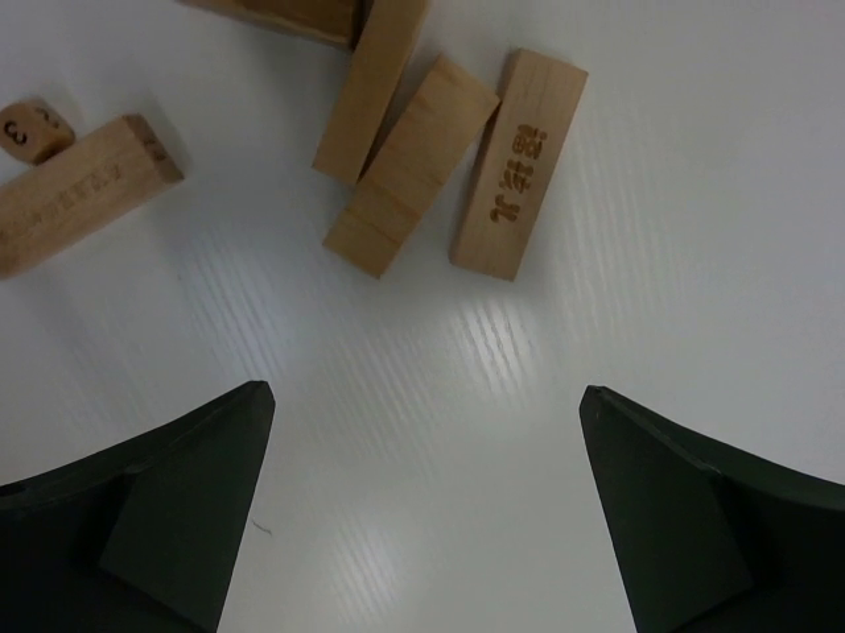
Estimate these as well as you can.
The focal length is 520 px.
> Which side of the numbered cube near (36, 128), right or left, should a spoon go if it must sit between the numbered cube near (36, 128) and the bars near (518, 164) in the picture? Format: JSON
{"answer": "right"}
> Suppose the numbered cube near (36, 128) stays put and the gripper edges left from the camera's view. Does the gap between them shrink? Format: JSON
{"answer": "yes"}
